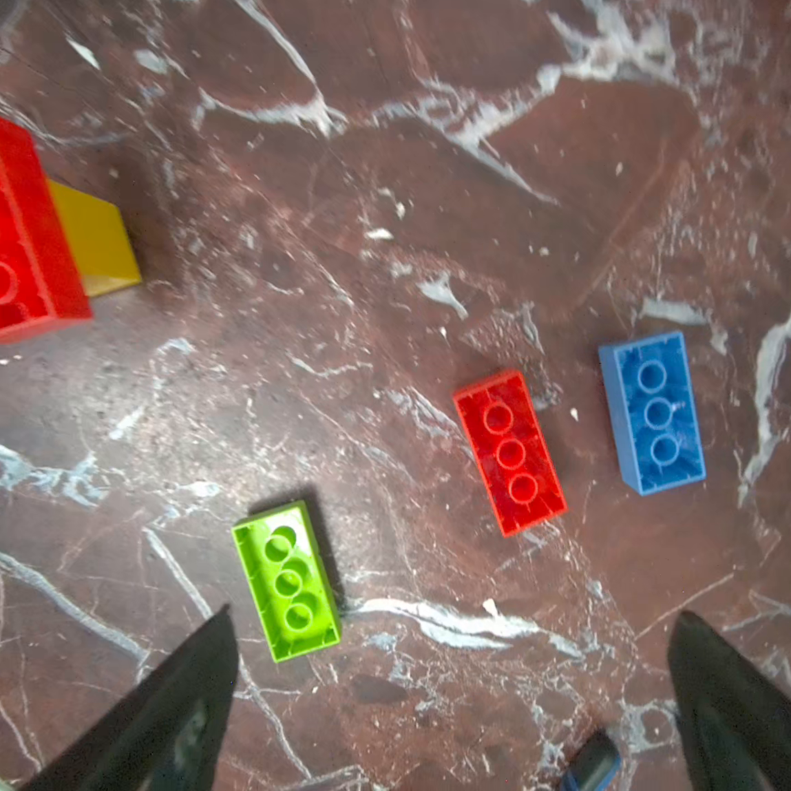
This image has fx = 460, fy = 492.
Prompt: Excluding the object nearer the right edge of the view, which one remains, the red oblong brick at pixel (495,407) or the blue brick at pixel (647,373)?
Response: The red oblong brick.

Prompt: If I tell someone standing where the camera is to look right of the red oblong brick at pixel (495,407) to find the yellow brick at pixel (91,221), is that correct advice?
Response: No.

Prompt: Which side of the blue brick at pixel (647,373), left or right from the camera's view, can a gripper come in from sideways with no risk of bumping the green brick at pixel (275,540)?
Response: Right.

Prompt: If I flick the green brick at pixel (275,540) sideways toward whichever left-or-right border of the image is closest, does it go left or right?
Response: Left.

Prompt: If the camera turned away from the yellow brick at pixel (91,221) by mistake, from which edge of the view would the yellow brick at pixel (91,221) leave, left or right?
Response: Left.

